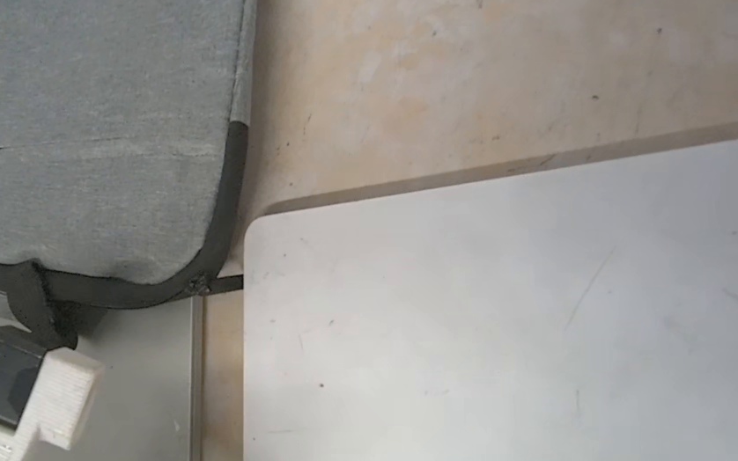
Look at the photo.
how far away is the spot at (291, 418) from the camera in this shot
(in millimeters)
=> That's 254 mm.
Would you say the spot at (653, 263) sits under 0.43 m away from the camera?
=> yes
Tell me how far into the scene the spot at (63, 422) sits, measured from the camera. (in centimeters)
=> Looks like 18.8 cm.
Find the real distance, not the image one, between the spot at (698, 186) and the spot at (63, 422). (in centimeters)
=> 21.3 cm
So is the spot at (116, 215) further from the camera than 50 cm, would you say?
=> no
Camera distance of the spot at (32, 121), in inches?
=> It's roughly 11.7 in from the lens.
